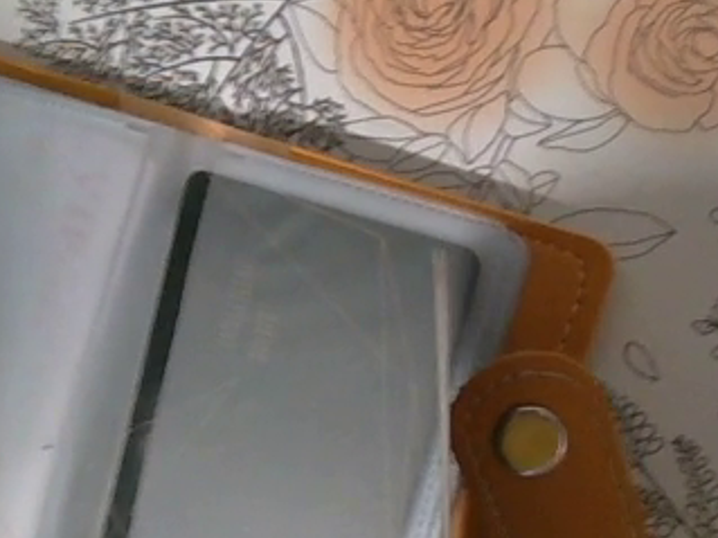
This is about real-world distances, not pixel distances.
* **direct distance pixel (x=149, y=264)–pixel (x=365, y=115):** 2in
* **Distance (pixel (x=165, y=176), pixel (x=442, y=43)):** 2in
* **farther one between pixel (x=410, y=424) and pixel (x=149, y=264):** Pixel (x=149, y=264)
* **pixel (x=410, y=424) to pixel (x=64, y=190) dist:** 3in
* **proximity winner pixel (x=433, y=431) vs pixel (x=365, y=115):** Pixel (x=433, y=431)
